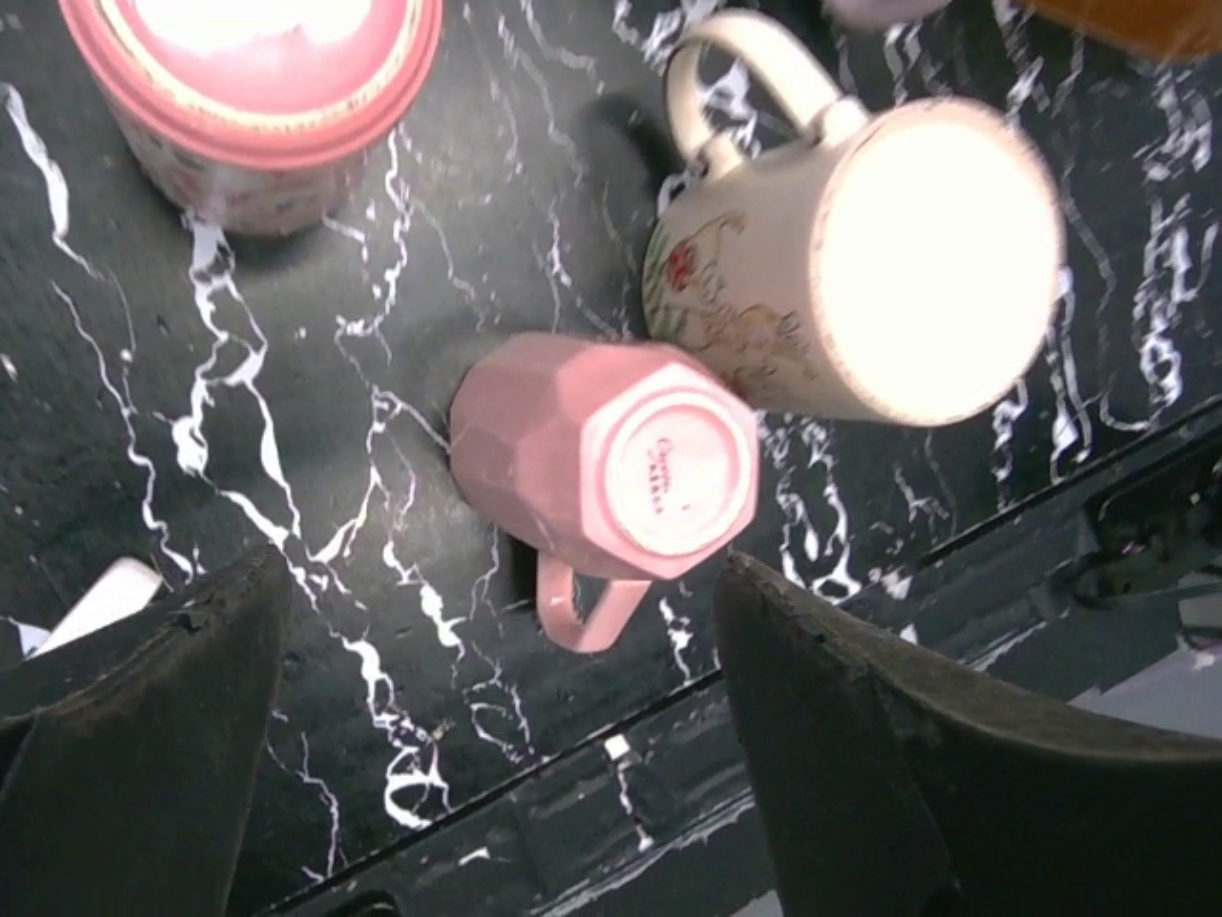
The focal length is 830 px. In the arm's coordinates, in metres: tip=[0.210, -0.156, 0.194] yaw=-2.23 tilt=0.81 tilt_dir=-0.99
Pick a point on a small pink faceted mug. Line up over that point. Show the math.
Small pink faceted mug: at (602, 438)
Spot straight below the gripper: (352, 458)
Gap right in the image ≈ 0.053 m
Gap up in the image ≈ 0.016 m
Image right, in the arm's axes = (cos(yaw), sin(yaw)) = (cos(-2.23), sin(-2.23)) = (-0.612, -0.790)
Image up, in the arm's axes = (-sin(yaw), cos(yaw)) = (0.790, -0.612)
Move = gap right · image right + gap up · image up = 0.053 · (-0.612, -0.790) + 0.016 · (0.790, -0.612) = (-0.020, -0.052) m
Goal = tip + move = (0.210, -0.156) + (-0.020, -0.052) = (0.190, -0.208) m
Distance to move = √((-0.020)² + (-0.052)²) = 0.056 m
Lined up to begin with (within 0.02 m)? 0.056 ≥ 0.02, so no
